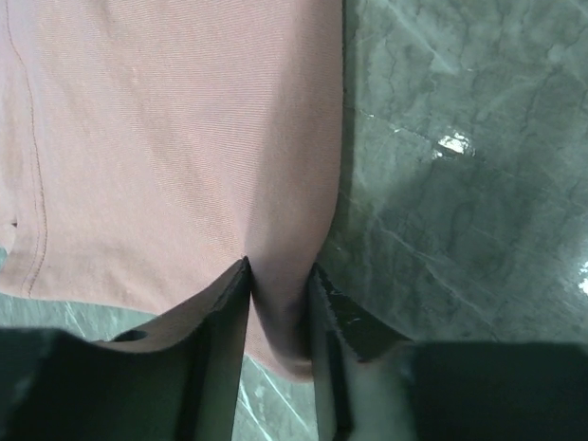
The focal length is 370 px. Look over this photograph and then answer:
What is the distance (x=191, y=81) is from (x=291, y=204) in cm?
6.6

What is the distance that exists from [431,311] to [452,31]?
8.9 cm

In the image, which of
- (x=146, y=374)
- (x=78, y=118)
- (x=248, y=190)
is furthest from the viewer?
(x=78, y=118)

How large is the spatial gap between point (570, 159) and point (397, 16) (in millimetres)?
65

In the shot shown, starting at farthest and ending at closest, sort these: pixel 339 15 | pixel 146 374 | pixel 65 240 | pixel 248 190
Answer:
pixel 65 240
pixel 248 190
pixel 339 15
pixel 146 374

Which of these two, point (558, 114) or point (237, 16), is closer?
point (558, 114)

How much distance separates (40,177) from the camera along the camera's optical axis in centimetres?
22.7

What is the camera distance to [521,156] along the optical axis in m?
0.10

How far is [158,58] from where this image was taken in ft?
0.50

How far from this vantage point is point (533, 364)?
32mm

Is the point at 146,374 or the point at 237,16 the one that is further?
the point at 237,16

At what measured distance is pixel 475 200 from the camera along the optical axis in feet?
0.37

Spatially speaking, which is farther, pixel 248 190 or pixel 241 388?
pixel 241 388

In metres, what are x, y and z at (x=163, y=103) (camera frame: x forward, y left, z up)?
(0.158, 0.055, 0.050)

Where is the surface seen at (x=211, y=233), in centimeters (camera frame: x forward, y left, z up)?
(16.3, 3.6, -0.6)

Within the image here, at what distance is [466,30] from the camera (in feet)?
0.34

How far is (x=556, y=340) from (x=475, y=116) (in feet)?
0.24

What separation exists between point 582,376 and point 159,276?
0.613 feet

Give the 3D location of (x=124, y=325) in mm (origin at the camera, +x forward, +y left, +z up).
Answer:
(253, 117, -73)

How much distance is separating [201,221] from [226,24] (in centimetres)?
7.9

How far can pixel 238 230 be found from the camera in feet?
0.50

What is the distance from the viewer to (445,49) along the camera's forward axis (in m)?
0.11

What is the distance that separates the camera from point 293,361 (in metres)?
0.15
